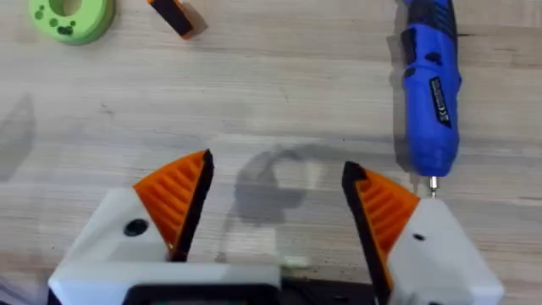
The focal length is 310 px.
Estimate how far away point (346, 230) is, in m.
0.338
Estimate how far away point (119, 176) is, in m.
0.351
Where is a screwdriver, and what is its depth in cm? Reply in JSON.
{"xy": [432, 77], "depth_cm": 29.7}
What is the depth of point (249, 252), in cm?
34.2
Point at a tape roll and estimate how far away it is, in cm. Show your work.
Location: (76, 29)
Endpoints: (34, 22), (110, 22)
Size in pixels = 110 − 34 = 76 px
Actual size ≈ 7.9 cm
Depth = focal length × actual size / size in pixels = 310 × 7.9 / 76 = 32.2 cm
